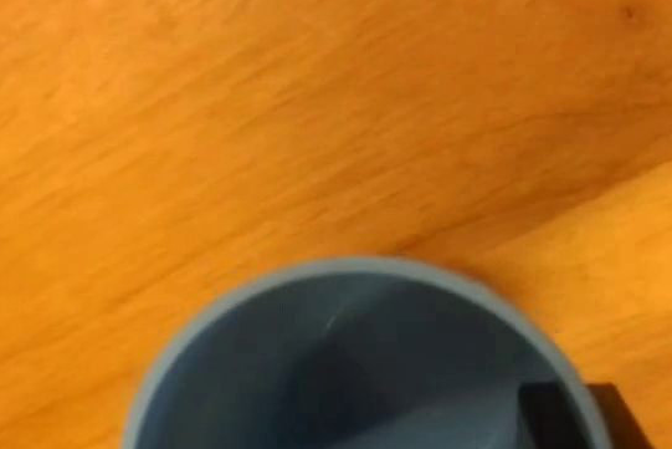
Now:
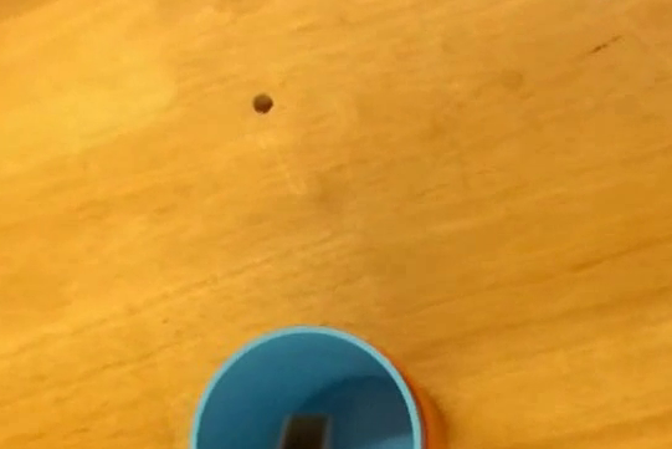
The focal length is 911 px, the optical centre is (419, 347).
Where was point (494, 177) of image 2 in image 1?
out of view
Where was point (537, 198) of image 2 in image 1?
[28, 204]
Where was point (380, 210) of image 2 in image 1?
out of view
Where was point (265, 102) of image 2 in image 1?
out of view
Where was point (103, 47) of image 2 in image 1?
out of view
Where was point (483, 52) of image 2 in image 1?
out of view
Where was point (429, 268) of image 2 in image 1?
out of view
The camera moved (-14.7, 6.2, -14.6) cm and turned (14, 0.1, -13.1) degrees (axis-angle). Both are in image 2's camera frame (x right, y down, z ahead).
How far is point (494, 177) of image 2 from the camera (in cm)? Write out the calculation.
Match in image 1: out of view, so can't triangulate
Estimated depth ~ 39.1 cm
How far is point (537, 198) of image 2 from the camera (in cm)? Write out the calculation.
Match in image 1: (28, 204)
Lens distortion: small
Corrected for the turn = (28, 204) rotated by (-14, -0.1, 13.1) degrees = (51, 342)
Shift in x = 51 - 537 = -486 px
Pixels from centre = 51 - 419 = -368 px
Depth = (focal length * move right - pixels from centre * move ahead) / shift = (911 * (-14.7) - (-368) * (-14.6)) / (-486) = (-13391.7 - 5372.8) / (-486) = -18764.5 / (-486) = 38.6 cm
